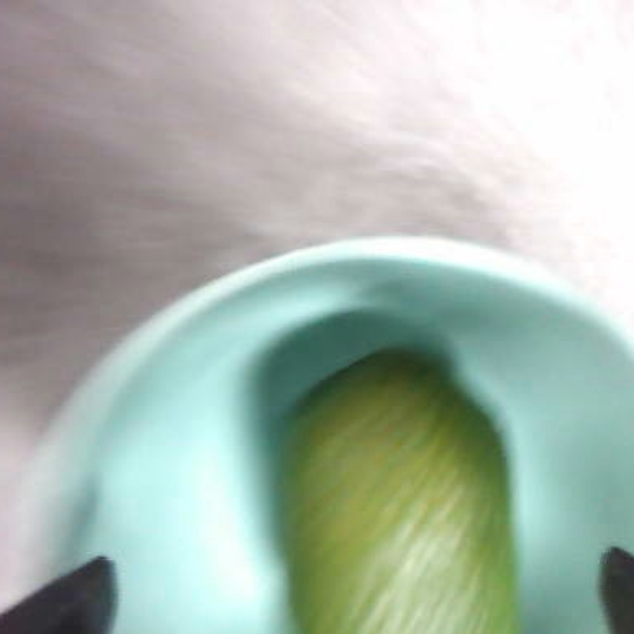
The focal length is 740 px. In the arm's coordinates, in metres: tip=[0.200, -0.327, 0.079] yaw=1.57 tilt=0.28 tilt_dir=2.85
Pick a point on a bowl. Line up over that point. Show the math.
Bowl: pixel (203, 477)
Going straight down, the gripper lands at: (360, 548)
Offset right in the image ≈ -0.033 m
Offset up in the image ≈ 0.006 m
Image right, in the arm's axes = (cos(yaw), sin(yaw)) = (cos(1.57), sin(1.57)) = (0.001, 1.000)
Image up, in the arm's axes = (-sin(yaw), cos(yaw)) = (-1.000, 0.001)
Move = offset right × image right + offset up × image up = -0.033 × (0.001, 1.000) + 0.006 × (-1.000, 0.001) = (-0.006, -0.033) m
New position = tip + move = (0.200, -0.327) + (-0.006, -0.033) = (0.194, -0.360) m
Length of the move = √((-0.006)² + (-0.033)²) = 0.034 m
Lined up before moving (within 0.02 m)? 0.034 ≥ 0.02, so no
